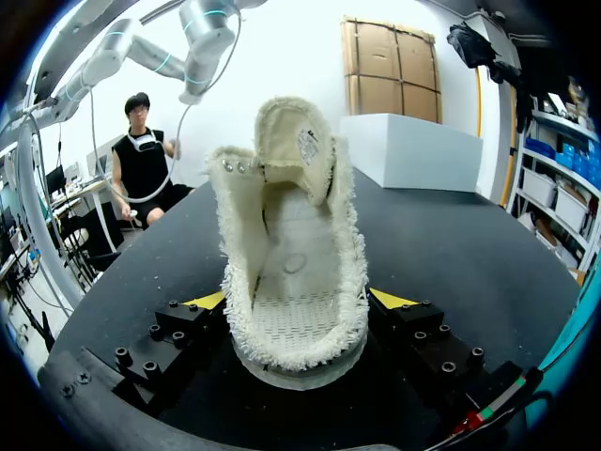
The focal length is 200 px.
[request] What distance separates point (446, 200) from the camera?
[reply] Looks like 12 inches.
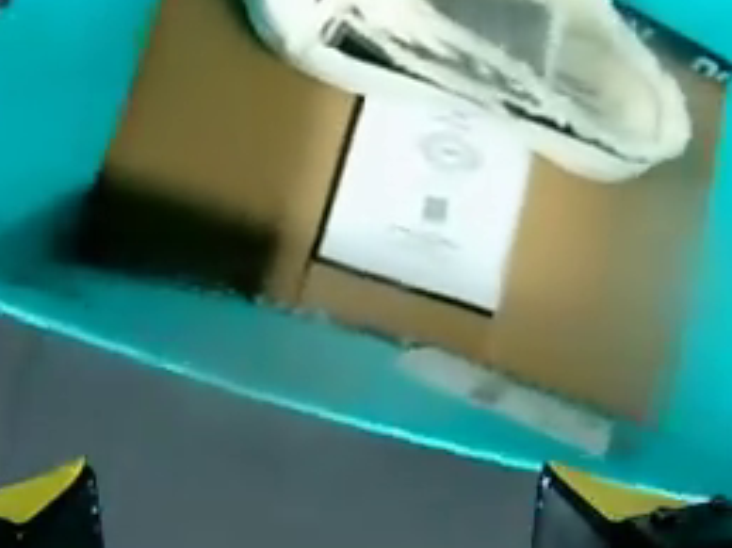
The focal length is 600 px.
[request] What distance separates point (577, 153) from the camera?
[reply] Looks like 13 inches.
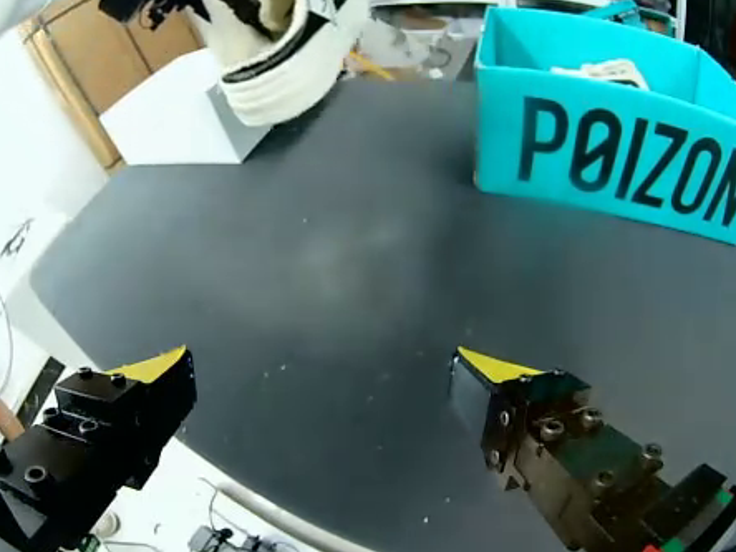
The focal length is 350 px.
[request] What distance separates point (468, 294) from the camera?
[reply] Looks like 13 inches.
